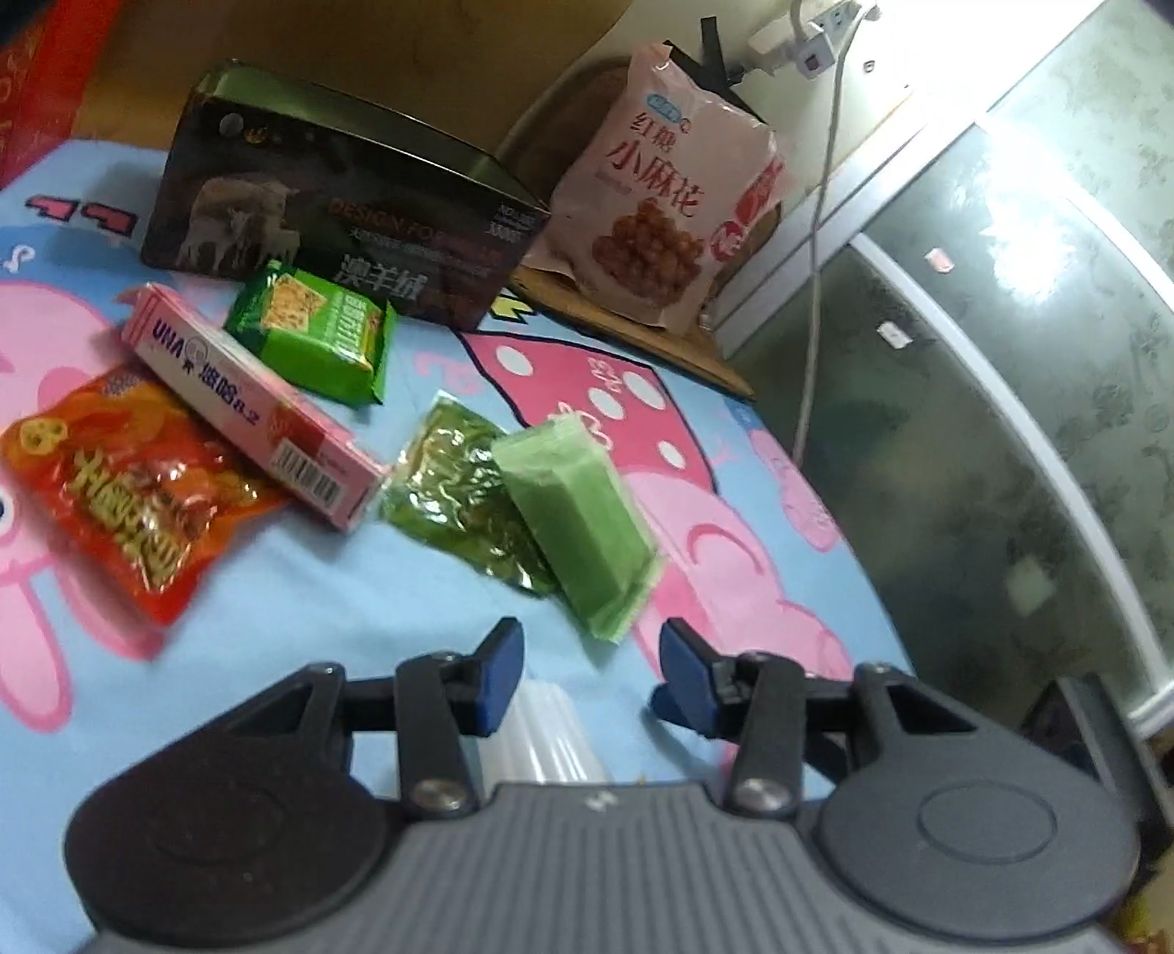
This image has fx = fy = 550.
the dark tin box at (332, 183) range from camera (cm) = 19
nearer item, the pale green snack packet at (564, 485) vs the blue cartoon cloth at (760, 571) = pale green snack packet
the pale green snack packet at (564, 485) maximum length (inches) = 3
